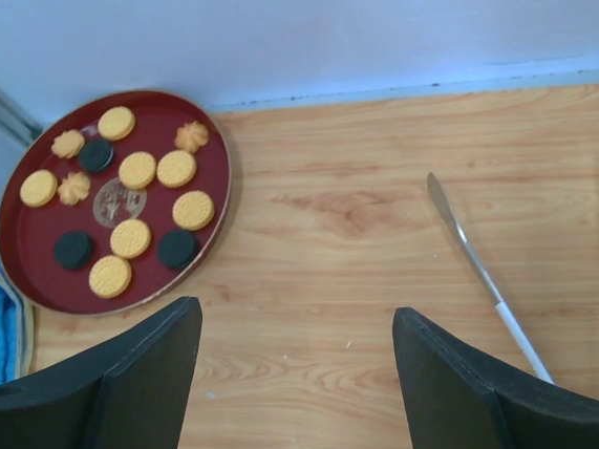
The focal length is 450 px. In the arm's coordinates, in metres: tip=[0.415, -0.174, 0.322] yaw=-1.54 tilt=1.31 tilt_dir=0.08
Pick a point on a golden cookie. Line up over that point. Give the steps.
Golden cookie: at (195, 207)
Going straight down, the gripper lands at: (354, 412)
Gap right in the picture ≈ -0.171 m
Gap up in the picture ≈ 0.220 m
Picture right, in the arm's axes = (cos(yaw), sin(yaw)) = (cos(-1.54), sin(-1.54)) = (0.031, -1.000)
Picture up, in the arm's axes = (-sin(yaw), cos(yaw)) = (1.000, 0.031)
Move = gap right × picture right + gap up × picture up = -0.171 × (0.031, -1.000) + 0.220 × (1.000, 0.031) = (0.215, 0.178) m
New position = tip + move = (0.415, -0.174) + (0.215, 0.178) = (0.630, 0.004) m
Distance to move = √(0.215² + 0.178²) = 0.279 m
Lined up before moving (within 0.02 m)? 0.279 ≥ 0.02, so no
